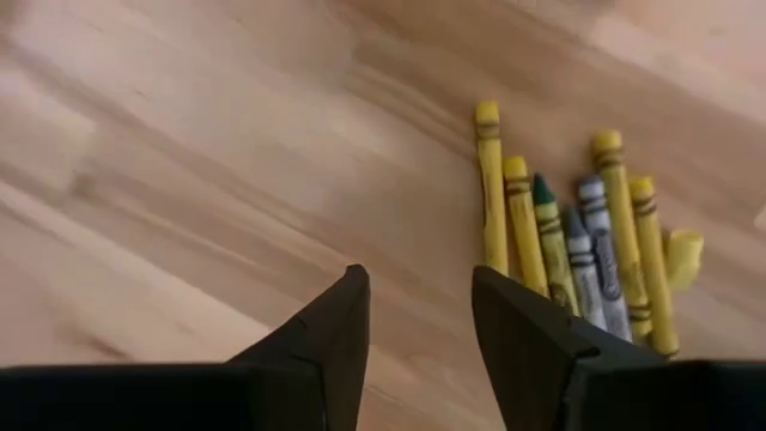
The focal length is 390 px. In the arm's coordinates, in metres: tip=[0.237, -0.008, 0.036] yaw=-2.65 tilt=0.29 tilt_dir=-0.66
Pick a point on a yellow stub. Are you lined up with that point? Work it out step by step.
Yellow stub: at (685, 246)
Going straight down, the gripper lands at: (431, 248)
Offset right in the picture ≈ 0.099 m
Offset up in the picture ≈ 0.003 m
Picture right, in the arm's axes = (cos(yaw), sin(yaw)) = (cos(-2.65), sin(-2.65)) = (-0.882, -0.472)
Picture up, in the arm's axes = (-sin(yaw), cos(yaw)) = (0.472, -0.882)
Move = offset right × picture right + offset up × picture up = 0.099 × (-0.882, -0.472) + 0.003 × (0.472, -0.882) = (-0.086, -0.049) m
New position = tip + move = (0.237, -0.008) + (-0.086, -0.049) = (0.151, -0.057) m
Distance to move = √((-0.086)² + (-0.049)²) = 0.099 m
Lined up (within 0.02 m)? 0.099 ≥ 0.02, so no
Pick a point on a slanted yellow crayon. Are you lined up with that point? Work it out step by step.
Slanted yellow crayon: at (642, 186)
Going straight down, the gripper lands at: (431, 248)
Offset right in the picture ≈ 0.081 m
Offset up in the picture ≈ 0.026 m
Picture right, in the arm's axes = (cos(yaw), sin(yaw)) = (cos(-2.65), sin(-2.65)) = (-0.882, -0.472)
Picture up, in the arm's axes = (-sin(yaw), cos(yaw)) = (0.472, -0.882)
Move = offset right × picture right + offset up × picture up = 0.081 × (-0.882, -0.472) + 0.026 × (0.472, -0.882) = (-0.059, -0.061) m
New position = tip + move = (0.237, -0.008) + (-0.059, -0.061) = (0.178, -0.069) m
Distance to move = √((-0.059)² + (-0.061)²) = 0.085 m
Lined up (within 0.02 m)? 0.085 ≥ 0.02, so no
